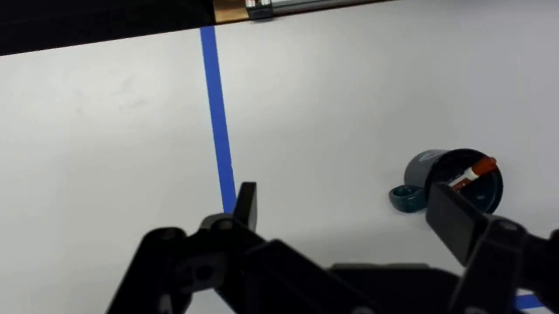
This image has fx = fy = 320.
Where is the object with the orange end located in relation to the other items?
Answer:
The object with the orange end is inside the dark mug, which lies on its side on the white surface.
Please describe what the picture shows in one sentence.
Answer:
The picture shows a white surface marked with blue strips, on which a dark mug containing a white and orange object lies on its side near the black jaws of a gripper.
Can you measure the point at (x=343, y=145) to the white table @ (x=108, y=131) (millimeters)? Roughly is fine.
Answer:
381
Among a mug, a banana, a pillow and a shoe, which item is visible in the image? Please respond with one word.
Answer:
Mug
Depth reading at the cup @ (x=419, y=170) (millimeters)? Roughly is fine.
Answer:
460
